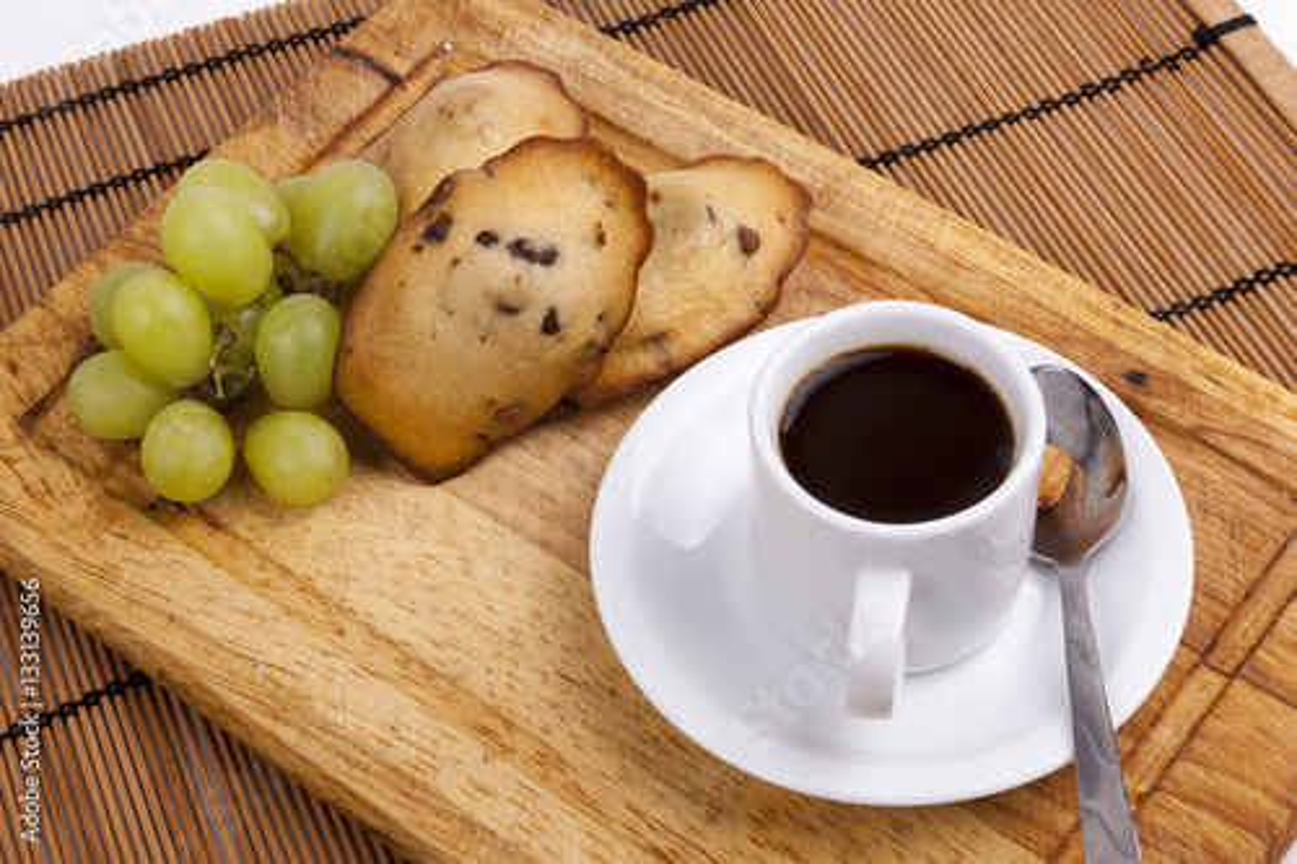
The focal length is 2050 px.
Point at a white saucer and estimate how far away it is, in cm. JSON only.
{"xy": [800, 694], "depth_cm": 40.2}
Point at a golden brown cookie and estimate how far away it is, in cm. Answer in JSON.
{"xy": [494, 302], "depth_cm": 43.3}
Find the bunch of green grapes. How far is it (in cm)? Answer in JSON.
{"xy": [234, 328], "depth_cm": 45.3}
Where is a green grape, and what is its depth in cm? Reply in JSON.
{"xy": [216, 245], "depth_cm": 42.9}
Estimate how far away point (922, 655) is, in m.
0.398
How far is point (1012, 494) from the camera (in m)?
0.368
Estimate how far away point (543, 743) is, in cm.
41.8
